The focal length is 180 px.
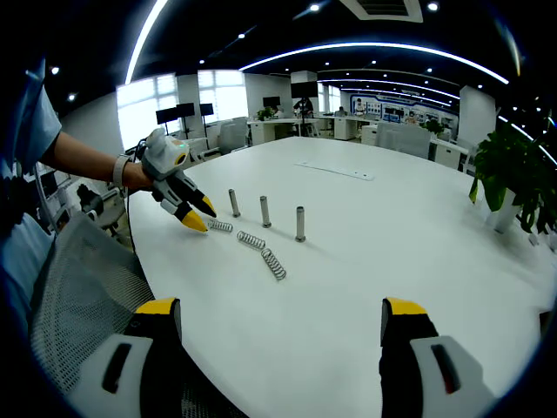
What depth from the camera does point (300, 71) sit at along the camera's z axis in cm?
477.9

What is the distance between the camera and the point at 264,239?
1.020ft

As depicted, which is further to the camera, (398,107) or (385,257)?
(398,107)

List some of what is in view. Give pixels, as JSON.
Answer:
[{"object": "mesh chair", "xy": [79, 288]}]

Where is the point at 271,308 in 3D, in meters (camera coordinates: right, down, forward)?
(-0.013, 0.112, 0.197)

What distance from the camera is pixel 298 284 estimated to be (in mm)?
226

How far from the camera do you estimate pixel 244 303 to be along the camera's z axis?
204mm

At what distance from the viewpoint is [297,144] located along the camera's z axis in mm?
1009

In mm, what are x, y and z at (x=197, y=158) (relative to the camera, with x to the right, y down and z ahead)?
(-1130, -742, 2166)

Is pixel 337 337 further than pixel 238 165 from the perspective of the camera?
No

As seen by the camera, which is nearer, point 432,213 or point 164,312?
point 164,312

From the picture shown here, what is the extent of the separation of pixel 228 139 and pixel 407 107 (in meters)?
6.416

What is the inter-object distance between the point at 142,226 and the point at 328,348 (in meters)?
0.470

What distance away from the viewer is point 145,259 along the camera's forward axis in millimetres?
269

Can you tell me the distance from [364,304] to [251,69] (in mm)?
6522

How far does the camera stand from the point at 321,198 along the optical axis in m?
0.420

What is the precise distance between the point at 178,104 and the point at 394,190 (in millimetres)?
4820

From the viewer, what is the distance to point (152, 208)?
1.471 feet
